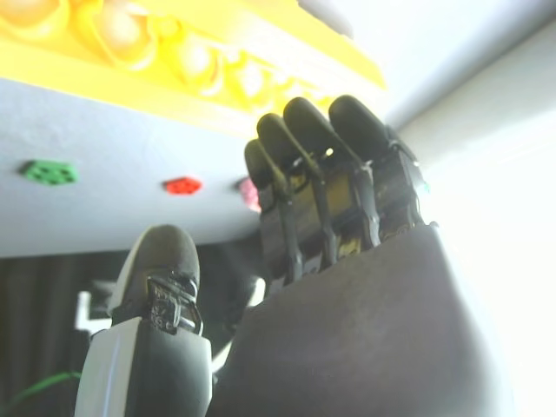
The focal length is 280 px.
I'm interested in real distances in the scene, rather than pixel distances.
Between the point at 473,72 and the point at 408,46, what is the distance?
131 millimetres

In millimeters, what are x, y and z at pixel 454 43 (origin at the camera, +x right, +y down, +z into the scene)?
(171, -193, 307)

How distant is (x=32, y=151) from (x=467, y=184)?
1.724ft

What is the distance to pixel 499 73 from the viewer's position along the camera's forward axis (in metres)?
0.348

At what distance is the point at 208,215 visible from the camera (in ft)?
2.008

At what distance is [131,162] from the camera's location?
0.370 metres

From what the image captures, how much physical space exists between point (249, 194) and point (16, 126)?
11.41 inches

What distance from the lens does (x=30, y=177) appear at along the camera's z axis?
1.099 feet

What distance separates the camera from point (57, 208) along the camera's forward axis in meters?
0.435

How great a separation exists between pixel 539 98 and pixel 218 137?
1.228 ft

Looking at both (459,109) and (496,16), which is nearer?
(496,16)

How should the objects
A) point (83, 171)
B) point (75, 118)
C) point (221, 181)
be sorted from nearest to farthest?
point (75, 118), point (83, 171), point (221, 181)

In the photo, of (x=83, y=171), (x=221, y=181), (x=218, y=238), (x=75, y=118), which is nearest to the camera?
(x=75, y=118)

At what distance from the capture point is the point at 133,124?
0.307m

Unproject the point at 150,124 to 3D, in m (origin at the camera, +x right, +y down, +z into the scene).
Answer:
(-0.161, -0.107, 0.314)

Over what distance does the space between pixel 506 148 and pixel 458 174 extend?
64 millimetres

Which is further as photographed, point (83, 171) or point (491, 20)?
point (83, 171)

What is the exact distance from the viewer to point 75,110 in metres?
0.270

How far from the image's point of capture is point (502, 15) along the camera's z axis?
0.929ft

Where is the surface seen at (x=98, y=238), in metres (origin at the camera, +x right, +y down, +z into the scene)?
(-0.413, 0.035, 0.593)

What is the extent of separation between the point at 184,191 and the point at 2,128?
0.227 metres

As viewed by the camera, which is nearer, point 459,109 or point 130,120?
point 130,120

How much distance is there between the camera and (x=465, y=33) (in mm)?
295
